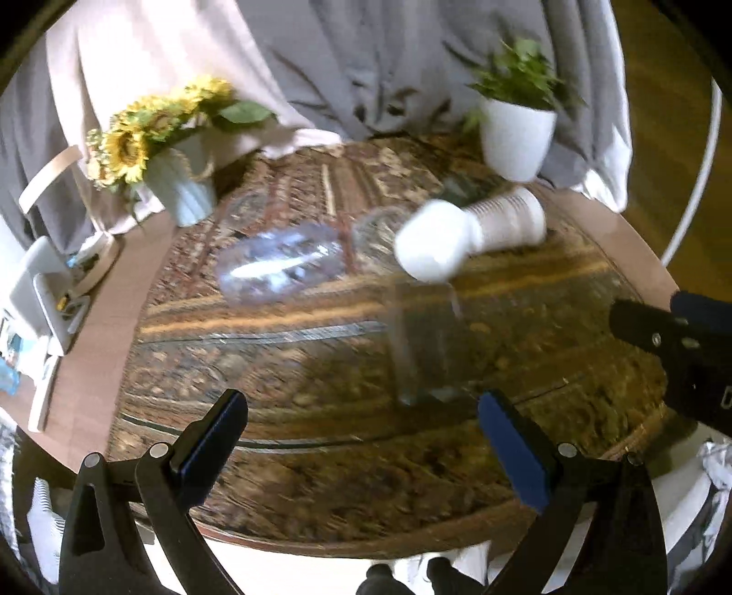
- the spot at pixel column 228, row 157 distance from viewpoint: 47.2 cm
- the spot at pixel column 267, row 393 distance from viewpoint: 22.3 cm
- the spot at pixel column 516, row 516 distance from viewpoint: 13.4 cm
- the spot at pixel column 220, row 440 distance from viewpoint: 8.0 cm
